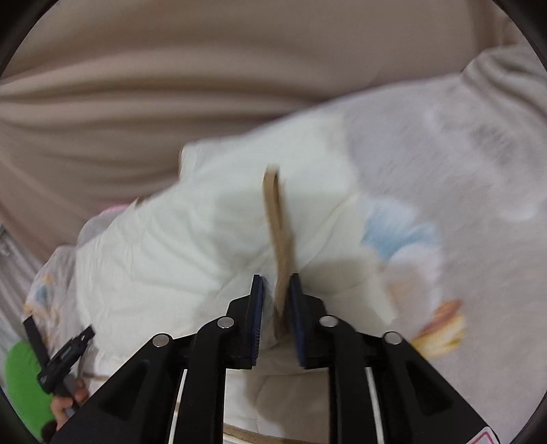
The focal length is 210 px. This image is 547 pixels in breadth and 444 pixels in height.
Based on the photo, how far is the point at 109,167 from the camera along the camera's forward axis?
0.683 feet

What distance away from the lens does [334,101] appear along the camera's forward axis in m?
0.191

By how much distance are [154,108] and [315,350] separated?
23.6 centimetres

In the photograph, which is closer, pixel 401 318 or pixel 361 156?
pixel 401 318

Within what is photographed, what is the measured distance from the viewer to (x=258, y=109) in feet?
0.620

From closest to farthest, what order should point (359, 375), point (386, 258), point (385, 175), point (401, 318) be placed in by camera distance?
point (359, 375)
point (401, 318)
point (386, 258)
point (385, 175)

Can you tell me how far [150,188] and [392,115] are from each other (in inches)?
12.72

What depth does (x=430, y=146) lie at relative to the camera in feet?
0.482

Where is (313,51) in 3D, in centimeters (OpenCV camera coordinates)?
(3.5, -15.9, 13.7)

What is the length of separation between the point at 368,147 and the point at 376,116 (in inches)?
2.14

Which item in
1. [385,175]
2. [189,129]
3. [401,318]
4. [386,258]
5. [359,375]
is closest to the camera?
[359,375]

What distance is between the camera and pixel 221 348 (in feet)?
0.208

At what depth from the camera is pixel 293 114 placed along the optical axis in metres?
0.198

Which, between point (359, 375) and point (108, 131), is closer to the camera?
point (359, 375)

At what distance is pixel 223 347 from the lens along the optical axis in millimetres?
65

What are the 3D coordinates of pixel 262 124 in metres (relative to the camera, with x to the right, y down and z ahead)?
(-0.014, -0.112, 0.209)

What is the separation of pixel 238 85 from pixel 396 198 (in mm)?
171

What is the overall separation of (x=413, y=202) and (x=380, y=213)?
29 mm

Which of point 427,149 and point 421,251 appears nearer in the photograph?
point 421,251

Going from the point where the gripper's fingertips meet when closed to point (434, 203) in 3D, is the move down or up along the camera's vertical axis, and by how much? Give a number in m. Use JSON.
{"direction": "up", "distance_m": 0.056}

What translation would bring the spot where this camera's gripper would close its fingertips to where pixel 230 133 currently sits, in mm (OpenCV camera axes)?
(-51, -143, 85)

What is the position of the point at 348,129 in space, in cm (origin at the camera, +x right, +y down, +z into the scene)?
(7.6, -10.3, 19.3)

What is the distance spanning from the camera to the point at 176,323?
0.162 metres

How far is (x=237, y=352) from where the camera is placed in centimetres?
6.4

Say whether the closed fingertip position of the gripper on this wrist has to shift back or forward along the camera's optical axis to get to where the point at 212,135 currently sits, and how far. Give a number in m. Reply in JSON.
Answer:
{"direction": "forward", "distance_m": 0.083}

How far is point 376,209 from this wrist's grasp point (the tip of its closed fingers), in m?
0.092
